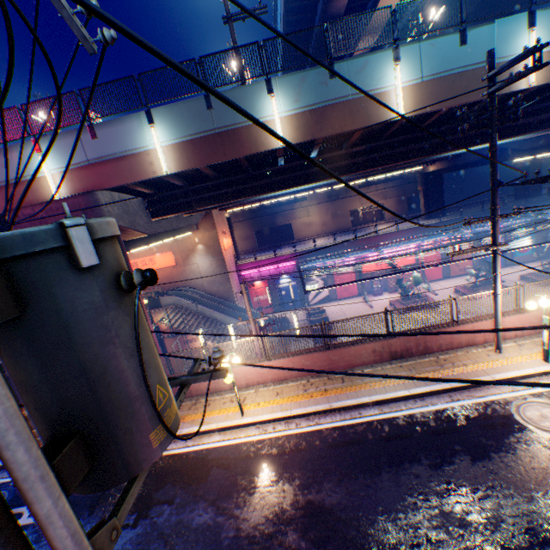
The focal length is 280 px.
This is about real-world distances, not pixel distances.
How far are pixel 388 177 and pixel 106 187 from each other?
5089 centimetres

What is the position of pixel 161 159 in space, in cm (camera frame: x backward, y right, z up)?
(-1156, -475, 486)

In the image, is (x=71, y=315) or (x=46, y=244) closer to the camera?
(x=46, y=244)

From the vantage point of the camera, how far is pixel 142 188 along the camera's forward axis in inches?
526

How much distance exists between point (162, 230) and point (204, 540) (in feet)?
47.7

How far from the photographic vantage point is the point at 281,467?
8.02 m

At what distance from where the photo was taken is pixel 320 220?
5284cm

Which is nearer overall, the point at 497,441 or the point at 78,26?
the point at 78,26

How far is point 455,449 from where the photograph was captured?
7398 mm

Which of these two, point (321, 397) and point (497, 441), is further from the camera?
point (321, 397)

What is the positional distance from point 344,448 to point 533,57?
11.5m

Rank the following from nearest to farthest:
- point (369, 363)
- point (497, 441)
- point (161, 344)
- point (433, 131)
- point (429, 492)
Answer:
point (429, 492) < point (497, 441) < point (369, 363) < point (433, 131) < point (161, 344)

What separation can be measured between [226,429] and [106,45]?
10.5m

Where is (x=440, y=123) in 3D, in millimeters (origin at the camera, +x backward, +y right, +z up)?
(-14297, 8600, 7886)

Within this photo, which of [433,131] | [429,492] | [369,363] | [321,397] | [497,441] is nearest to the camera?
[429,492]

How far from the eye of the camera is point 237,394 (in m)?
9.97

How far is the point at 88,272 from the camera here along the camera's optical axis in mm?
1562

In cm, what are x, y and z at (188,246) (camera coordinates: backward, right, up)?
(-2928, -920, 307)

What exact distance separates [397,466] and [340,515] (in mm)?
1980

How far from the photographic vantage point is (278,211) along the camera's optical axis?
52.6 m

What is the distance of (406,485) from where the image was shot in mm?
6816

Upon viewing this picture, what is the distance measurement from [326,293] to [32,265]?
34.2m

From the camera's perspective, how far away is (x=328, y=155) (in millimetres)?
14414
